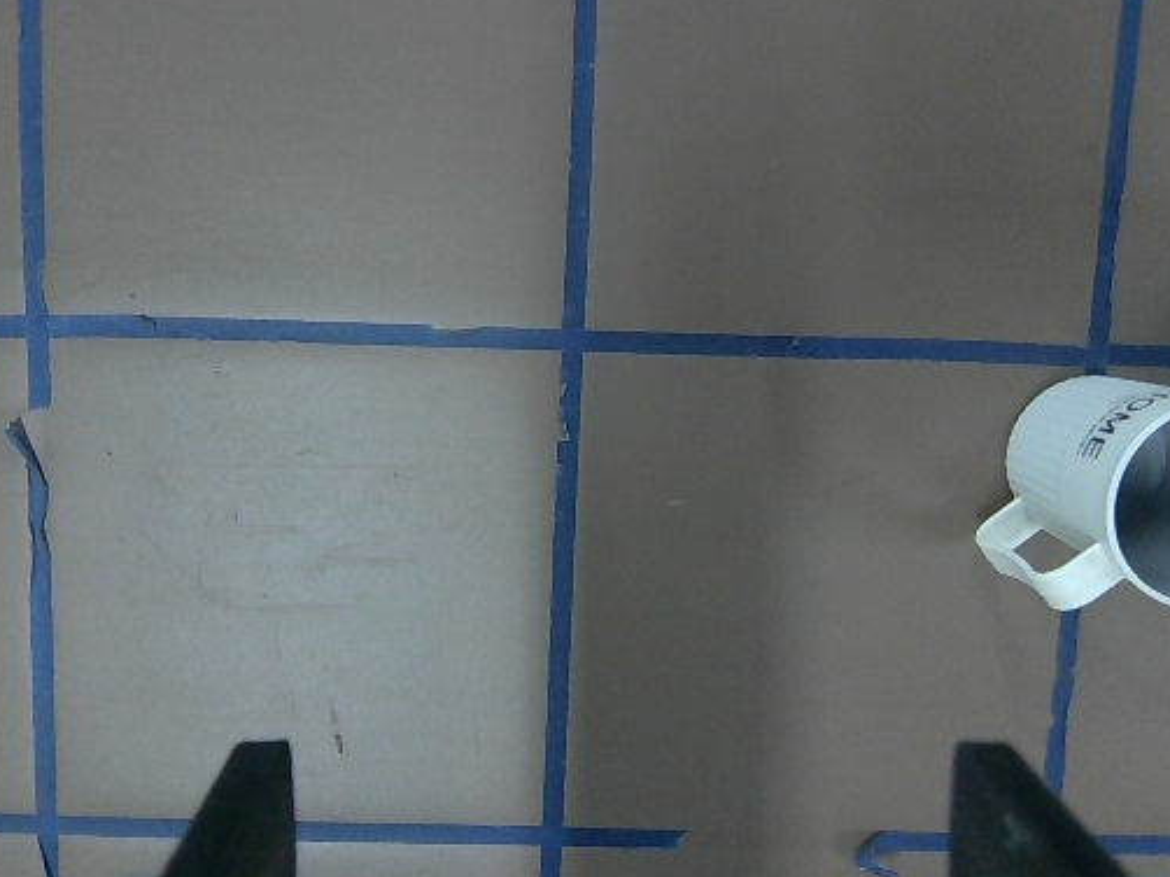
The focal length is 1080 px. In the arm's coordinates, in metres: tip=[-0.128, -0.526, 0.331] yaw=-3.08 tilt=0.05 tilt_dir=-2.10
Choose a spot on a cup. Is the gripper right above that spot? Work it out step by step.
Cup: pixel (1147, 476)
Going straight down, the gripper lands at: (545, 453)
Error right in the picture ≈ 0.277 m
Error up in the picture ≈ -0.018 m
Picture right, in the arm's axes = (cos(yaw), sin(yaw)) = (cos(-3.08), sin(-3.08)) = (-0.998, -0.062)
Picture up, in the arm's axes = (-sin(yaw), cos(yaw)) = (0.062, -0.998)
Move = error right × picture right + error up × picture up = 0.277 × (-0.998, -0.062) + (-0.018) × (0.062, -0.998) = (-0.278, 0.001) m
Goal = tip + move = (-0.128, -0.526) + (-0.278, 0.001) = (-0.406, -0.525) m
Distance to move = √((-0.278)² + 0.001²) = 0.278 m
Lined up (within 0.02 m)? 0.278 ≥ 0.02, so no
